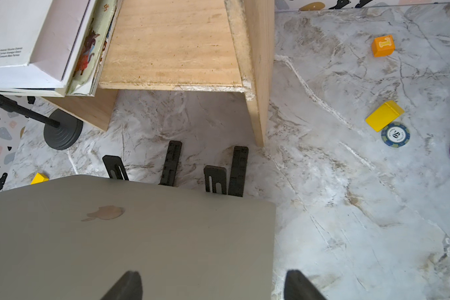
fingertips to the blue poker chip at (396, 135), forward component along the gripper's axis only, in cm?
Roughly 29.7 centimetres.
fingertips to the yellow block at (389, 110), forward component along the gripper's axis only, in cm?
Roughly 30.9 centimetres.
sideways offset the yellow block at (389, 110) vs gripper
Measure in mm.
Approximately 294 millimetres to the right.
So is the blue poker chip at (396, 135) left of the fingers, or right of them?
That's right.
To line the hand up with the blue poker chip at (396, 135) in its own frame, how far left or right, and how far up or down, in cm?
It's 31.1 centimetres to the right and 5.5 centimetres down in the gripper's frame.
